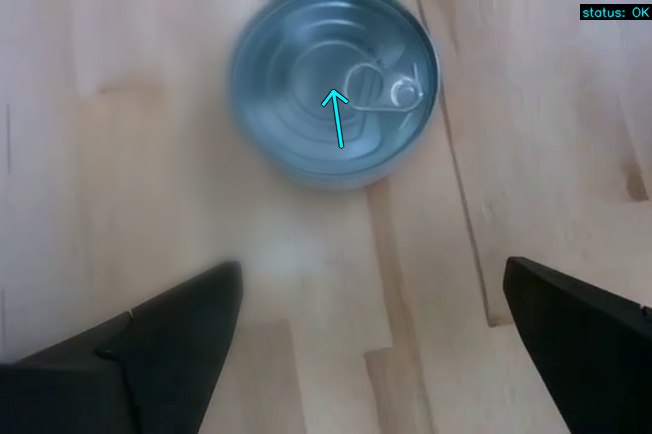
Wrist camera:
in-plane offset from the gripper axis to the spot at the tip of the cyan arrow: 0.6 inches to the left, 1.9 inches up.
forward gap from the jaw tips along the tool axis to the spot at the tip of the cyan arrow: 3.0 inches.
